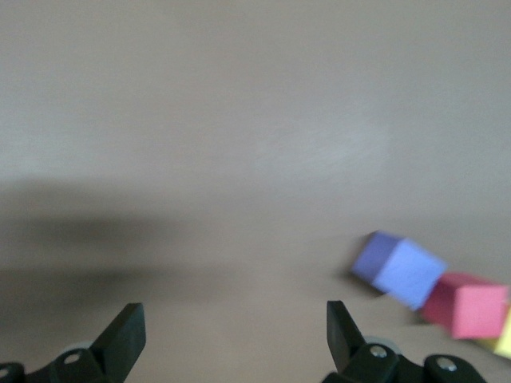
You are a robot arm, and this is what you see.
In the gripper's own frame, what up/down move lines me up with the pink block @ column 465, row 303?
9.0 cm down.
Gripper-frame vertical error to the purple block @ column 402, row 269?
4.4 cm down.
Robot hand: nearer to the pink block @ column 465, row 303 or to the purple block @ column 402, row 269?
The purple block.
